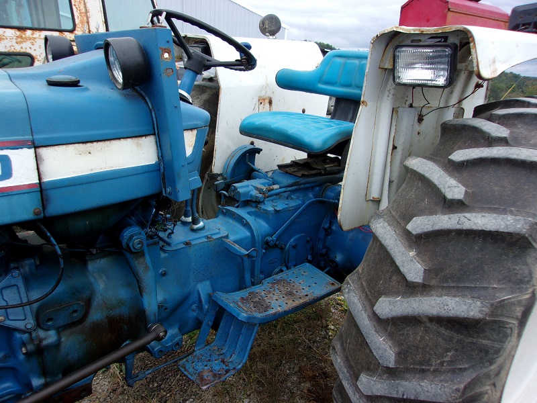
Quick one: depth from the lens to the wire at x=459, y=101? That's 186.0 cm.
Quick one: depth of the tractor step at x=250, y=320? That's 186.5 cm.
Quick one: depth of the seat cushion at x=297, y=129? That's 233.0 cm.
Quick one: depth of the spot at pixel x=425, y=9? That's 178.0 cm.
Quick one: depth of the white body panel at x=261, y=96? That's 283.6 cm.
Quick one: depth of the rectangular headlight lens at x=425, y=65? That's 164.6 cm.
